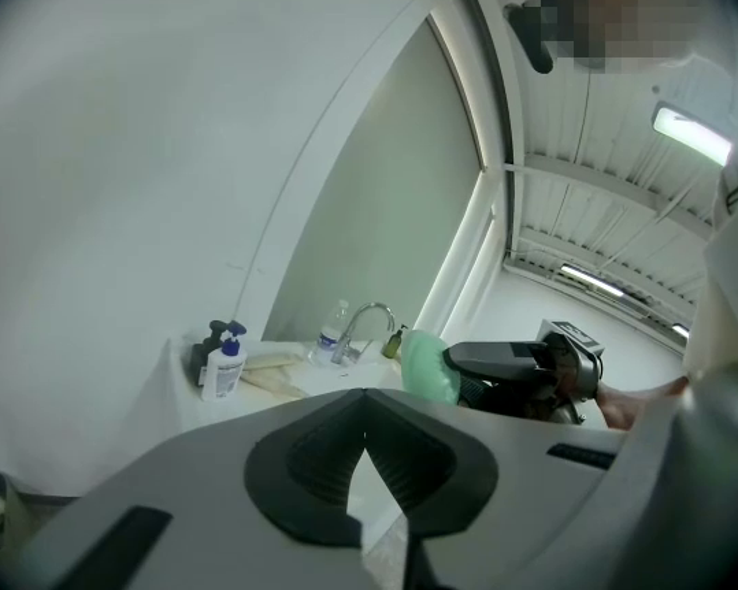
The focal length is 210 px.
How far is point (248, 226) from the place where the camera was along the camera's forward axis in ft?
1.302

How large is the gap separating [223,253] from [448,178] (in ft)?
4.774

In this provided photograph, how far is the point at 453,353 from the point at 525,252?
14.533 feet

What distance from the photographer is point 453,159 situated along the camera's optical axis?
124.3cm

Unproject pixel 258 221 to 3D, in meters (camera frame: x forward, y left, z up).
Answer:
(0.408, 0.245, 0.163)

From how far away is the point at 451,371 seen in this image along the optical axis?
0.162 m

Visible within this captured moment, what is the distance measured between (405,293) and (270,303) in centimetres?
110.9

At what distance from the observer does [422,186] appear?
3.609 ft

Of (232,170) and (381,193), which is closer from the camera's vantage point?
(232,170)

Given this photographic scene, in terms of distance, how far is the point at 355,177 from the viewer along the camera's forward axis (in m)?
0.747

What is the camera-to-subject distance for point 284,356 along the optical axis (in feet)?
1.781

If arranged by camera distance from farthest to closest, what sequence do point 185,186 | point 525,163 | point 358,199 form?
point 525,163 → point 358,199 → point 185,186

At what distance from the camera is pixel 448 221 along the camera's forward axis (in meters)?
1.542

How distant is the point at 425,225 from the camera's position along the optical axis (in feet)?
4.264

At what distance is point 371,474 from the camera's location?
350 mm

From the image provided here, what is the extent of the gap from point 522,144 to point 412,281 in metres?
1.551

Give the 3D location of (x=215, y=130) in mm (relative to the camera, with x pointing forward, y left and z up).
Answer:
(264, 284, 303)

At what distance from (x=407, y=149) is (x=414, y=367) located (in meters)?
1.072

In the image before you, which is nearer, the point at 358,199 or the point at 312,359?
the point at 312,359

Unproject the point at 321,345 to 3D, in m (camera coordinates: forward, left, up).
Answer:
(0.610, 0.145, -0.155)

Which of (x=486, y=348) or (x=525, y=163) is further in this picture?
(x=525, y=163)

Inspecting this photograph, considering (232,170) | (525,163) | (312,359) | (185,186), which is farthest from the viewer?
(525,163)

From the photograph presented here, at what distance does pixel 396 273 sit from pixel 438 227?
547 millimetres
